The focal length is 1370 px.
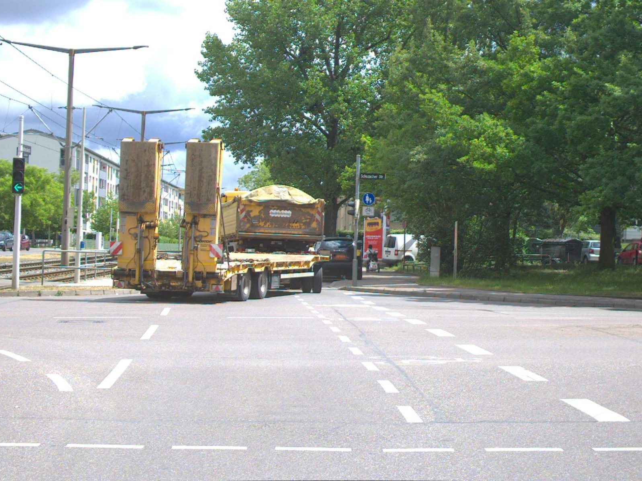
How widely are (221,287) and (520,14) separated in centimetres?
2252

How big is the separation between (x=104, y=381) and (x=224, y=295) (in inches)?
689

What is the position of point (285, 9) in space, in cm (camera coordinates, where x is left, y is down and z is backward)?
(206, -1332, -7967)

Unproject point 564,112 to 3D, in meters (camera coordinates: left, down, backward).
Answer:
(-7.27, -3.79, -41.05)

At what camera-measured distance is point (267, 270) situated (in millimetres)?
31912

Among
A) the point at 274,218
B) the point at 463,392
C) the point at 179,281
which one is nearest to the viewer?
the point at 463,392

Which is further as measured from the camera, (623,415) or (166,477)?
(623,415)

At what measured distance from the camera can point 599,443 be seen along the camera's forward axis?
9.57 m

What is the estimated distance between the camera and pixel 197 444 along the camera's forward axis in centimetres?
944

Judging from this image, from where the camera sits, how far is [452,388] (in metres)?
13.1

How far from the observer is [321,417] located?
10.9 meters

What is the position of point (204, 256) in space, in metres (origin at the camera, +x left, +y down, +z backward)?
(2.46, 0.34, -29.15)

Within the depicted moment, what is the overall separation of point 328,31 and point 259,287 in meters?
49.9

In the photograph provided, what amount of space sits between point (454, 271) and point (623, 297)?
12193 mm

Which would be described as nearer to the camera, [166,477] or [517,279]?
[166,477]

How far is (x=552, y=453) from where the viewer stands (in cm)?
919

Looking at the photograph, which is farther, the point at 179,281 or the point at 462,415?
the point at 179,281

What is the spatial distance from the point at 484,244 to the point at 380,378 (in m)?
35.2

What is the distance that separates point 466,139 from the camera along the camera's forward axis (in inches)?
1685

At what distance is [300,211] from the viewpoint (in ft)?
132

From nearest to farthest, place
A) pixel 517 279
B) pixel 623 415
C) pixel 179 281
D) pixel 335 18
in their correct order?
pixel 623 415
pixel 179 281
pixel 517 279
pixel 335 18

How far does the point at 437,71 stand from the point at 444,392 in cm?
3808

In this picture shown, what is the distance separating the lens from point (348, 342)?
61.0ft
